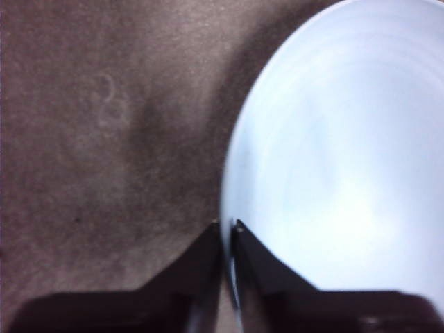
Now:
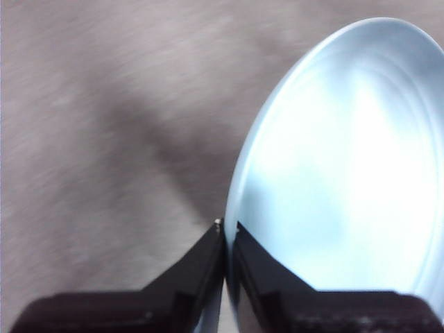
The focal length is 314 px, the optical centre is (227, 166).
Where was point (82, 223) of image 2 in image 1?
[133, 65]
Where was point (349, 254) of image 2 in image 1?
out of view
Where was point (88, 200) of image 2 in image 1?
[153, 27]
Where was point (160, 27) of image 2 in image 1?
out of view
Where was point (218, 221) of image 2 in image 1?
on the gripper
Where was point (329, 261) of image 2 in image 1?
out of view
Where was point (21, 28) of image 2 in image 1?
out of view
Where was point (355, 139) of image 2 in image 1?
out of view
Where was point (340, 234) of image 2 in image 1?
out of view
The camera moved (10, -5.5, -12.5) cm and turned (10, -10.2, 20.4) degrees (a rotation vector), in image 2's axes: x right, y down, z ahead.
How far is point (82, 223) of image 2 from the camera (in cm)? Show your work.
Same point in image 1: (133, 65)
Lens distortion: small
With the camera's turn undone = (133, 65) rotated by (-10, 10.2, -20.4) degrees = (175, 151)
Parallax in x = 175 - 82 = 93 px
Pixels from centre = 175 - 227 = -52 px
Depth = (focal length × move right - pixels from centre × move ahead) / parallax = (314 × 10 - (-52) × (-12.5)) / 93 = (3140 - 650) / 93 = 2490 / 93 = 26.8 cm
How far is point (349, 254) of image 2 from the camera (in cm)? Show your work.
Same point in image 1: out of view, so can't triangulate
Depth by eye ≈ 17.9 cm
